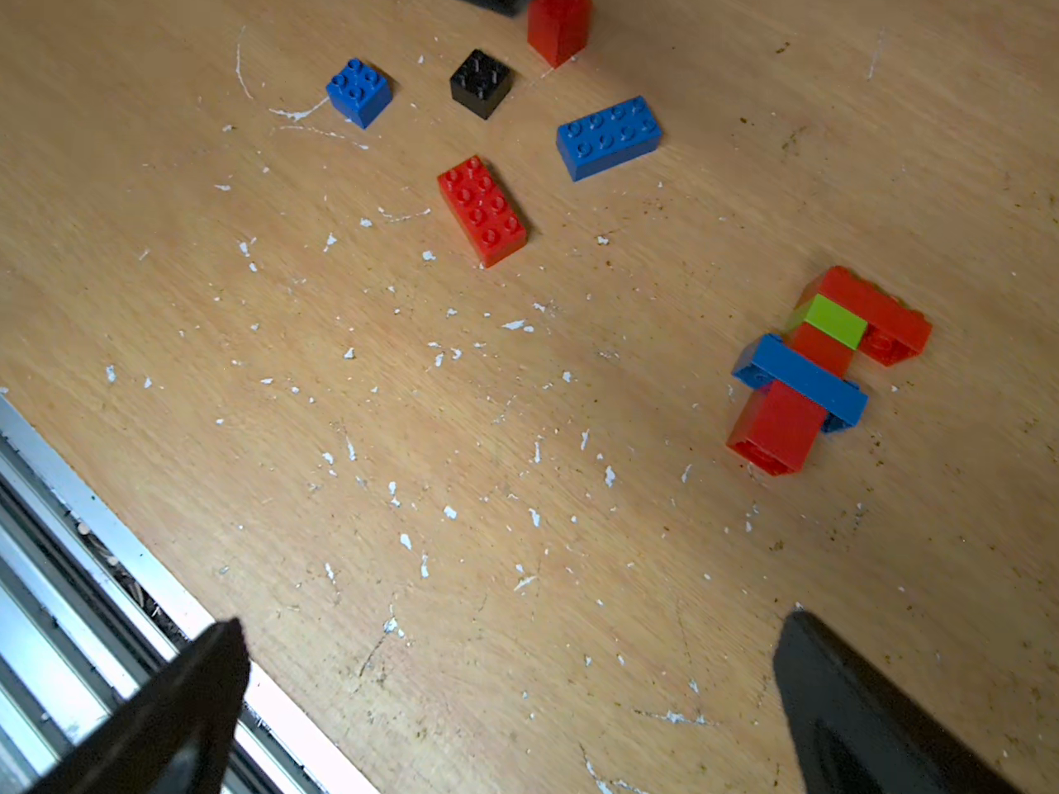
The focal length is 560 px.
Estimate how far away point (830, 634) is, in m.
0.09
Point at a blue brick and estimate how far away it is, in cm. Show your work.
Position in the image: (616, 134)
Opposite edges: (562, 156), (654, 119)
Size in the image = sqrt((654 - 562)^2 + (156 - 119)^2) = 99 px
Real size ≈ 6.7 cm
Depth = focal length * real size / size in the image = 560 * 6.7 / 99 = 37.9 cm
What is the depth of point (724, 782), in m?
0.28
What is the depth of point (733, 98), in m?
0.40
